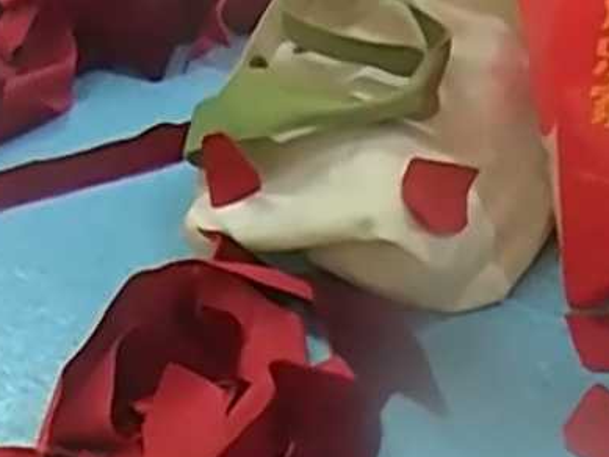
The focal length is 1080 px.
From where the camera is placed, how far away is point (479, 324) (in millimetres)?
487

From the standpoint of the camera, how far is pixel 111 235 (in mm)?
563

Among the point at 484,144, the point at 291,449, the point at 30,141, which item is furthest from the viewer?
the point at 30,141

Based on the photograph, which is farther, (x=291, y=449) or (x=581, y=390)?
(x=581, y=390)

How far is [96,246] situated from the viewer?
55.7 centimetres

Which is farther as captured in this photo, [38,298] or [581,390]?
[38,298]

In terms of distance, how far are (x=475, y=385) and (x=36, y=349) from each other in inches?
7.94

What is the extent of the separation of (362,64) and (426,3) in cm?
4.6

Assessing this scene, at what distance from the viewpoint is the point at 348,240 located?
479 millimetres

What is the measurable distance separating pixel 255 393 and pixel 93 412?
0.07 m

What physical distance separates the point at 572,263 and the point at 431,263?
0.07m

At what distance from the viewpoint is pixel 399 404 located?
45.2cm

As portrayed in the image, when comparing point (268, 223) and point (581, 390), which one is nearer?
point (581, 390)

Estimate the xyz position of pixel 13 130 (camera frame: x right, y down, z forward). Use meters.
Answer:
(-0.172, -0.058, 0.653)

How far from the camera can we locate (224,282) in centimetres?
48.8

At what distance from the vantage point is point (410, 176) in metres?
0.47

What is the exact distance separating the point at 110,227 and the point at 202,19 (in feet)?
0.58

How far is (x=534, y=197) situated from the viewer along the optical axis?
0.50 m

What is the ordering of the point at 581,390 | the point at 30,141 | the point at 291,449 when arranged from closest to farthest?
the point at 291,449, the point at 581,390, the point at 30,141

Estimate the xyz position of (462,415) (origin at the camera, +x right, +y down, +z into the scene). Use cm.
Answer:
(6.6, 7.8, 44.7)

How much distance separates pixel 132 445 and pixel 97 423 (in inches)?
0.68

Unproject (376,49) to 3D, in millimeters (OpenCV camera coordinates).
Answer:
(36, -88, 532)

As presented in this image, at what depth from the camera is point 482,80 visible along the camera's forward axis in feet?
1.70
